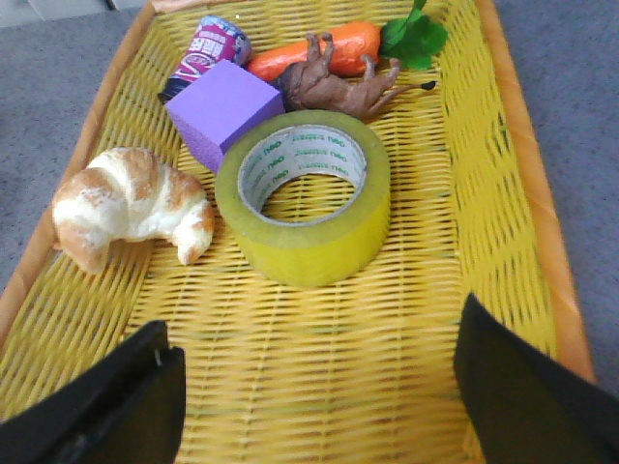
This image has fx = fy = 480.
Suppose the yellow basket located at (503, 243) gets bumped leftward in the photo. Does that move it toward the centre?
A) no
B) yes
B)
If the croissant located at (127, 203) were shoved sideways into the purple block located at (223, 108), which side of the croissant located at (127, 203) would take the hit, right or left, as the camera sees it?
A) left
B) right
B)
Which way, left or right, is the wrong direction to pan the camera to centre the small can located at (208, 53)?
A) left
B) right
B)
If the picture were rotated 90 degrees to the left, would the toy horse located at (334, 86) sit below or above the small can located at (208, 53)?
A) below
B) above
B)
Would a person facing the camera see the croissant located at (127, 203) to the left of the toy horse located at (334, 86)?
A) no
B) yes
A)
